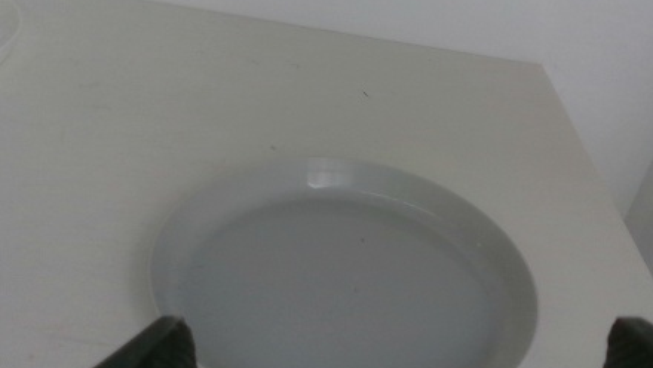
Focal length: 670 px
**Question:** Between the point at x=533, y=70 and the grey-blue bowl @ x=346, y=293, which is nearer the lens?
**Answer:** The grey-blue bowl @ x=346, y=293

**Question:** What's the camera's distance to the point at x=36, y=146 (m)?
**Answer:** 0.414 m

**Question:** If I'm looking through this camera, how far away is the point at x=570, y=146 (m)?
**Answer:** 0.502 m

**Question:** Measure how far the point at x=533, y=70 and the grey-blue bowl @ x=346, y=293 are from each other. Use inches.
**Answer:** 14.5 in

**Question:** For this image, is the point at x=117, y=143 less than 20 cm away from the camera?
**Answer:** No

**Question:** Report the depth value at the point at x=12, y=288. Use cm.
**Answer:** 31.8 cm

